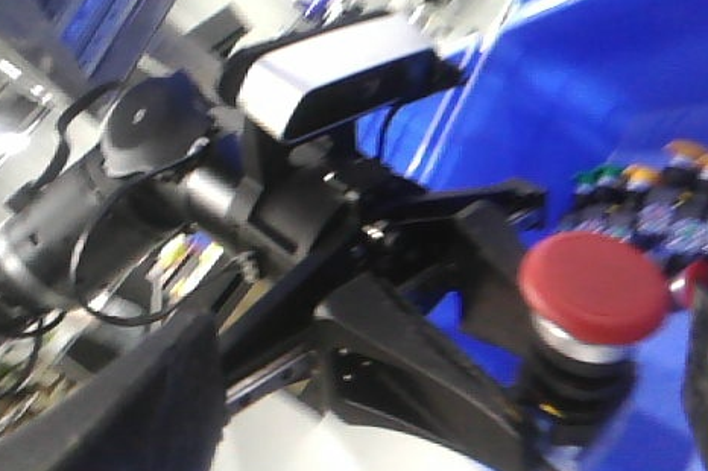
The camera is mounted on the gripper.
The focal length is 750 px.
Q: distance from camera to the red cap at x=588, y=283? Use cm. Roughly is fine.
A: The red cap at x=588, y=283 sits about 19 centimetres away.
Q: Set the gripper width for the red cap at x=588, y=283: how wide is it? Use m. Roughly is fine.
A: Somewhere near 0.04 metres.
